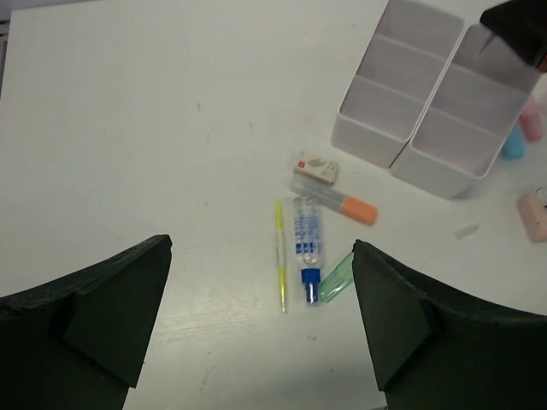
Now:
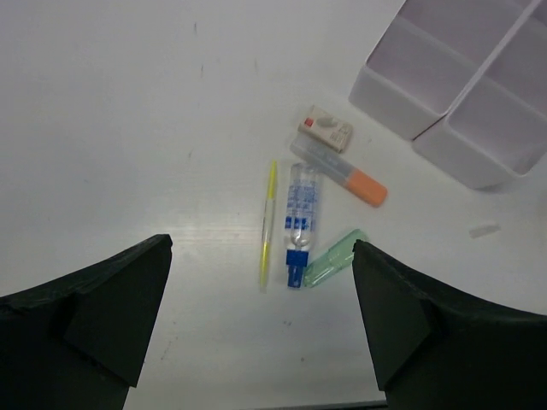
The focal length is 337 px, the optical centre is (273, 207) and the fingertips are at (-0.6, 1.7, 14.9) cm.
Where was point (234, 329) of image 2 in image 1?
[264, 350]
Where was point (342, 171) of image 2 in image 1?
[336, 199]
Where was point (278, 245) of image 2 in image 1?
[292, 269]
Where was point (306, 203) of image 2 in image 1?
[310, 230]
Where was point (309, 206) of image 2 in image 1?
[314, 231]
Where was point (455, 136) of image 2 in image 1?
[420, 154]
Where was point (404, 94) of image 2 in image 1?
[373, 129]
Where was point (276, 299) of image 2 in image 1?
[297, 317]
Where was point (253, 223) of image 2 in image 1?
[268, 255]
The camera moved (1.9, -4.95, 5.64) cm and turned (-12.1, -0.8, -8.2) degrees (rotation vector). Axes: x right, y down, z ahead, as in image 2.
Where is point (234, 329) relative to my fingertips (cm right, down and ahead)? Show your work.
Match in image 1: (264, 350)
Lens distortion: small
Without the rotation = (264, 350) rotated by (12.1, 0.8, 8.2) degrees = (255, 270)
Disparity in y = 270 − 329 = -59 px
Pixels from centre = 270 − 207 = 63 px
Depth = (focal length × move down − pixels from centre × move ahead) ÷ disparity = (337 × (-4.95) − 63 × 5.64) ÷ (-59) = (-1668.15 − 355.32) ÷ (-59) = -2023.47 ÷ (-59) = 34.3 cm
Right of the camera = (x − centre x) × depth ÷ focal length = (234 − 273) × 34.3 ÷ 337 = -4.0 cm
Down from the camera = (y − centre y) × depth ÷ focal length = (329 − 207) × 34.3 ÷ 337 = 12.4 cm
From the fingertips = (right, down, depth) − fingertips = (-4.0, 12.4, 34.3) − (-0.6, 1.7, 14.9) = (-3.4, 10.7, 19.4) cm
Would closing now pinch that exact spot? no
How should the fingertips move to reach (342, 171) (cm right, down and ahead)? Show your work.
Match in image 1: (336, 199)
Lens distortion: small
Without the rotation = (336, 199) rotated by (12.1, 0.8, 8.2) degrees = (348, 136)
Disparity in y = 136 − 171 = -35 px
Pixels from centre = 136 − 207 = -71 px
Depth = (focal length × move down − pixels from centre × move ahead) ÷ disparity = (337 × (-4.95) − (-71) × 5.64) ÷ (-35) = (-1668.15 − (-400.44)) ÷ (-35) = -1267.71 ÷ (-35) = 36.2 cm
Right of the camera = (x − centre x) × depth ÷ focal length = (342 − 273) × 36.2 ÷ 337 = 7.4 cm
Down from the camera = (y − centre y) × depth ÷ focal length = (171 − 207) × 36.2 ÷ 337 = -3.9 cm
From the fingertips = (right, down, depth) − fingertips = (7.4, -3.9, 36.2) − (-0.6, 1.7, 14.9) = (8.0, -5.6, 21.3) cm
Would closing now pinch that exact spot? no
